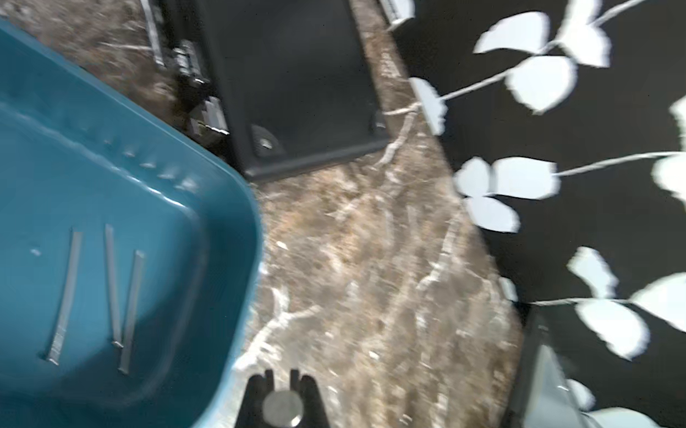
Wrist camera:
the depth at the black ribbed case located at x=271, y=23? Give it in cm. Round it. Answer: Roughly 30 cm.
Find the depth of point x=601, y=55. Give it in cm. Round it. Answer: Roughly 53 cm.
Which of the two, point x=316, y=121 or point x=1, y=103, is further from the camera? Answer: Point x=316, y=121.
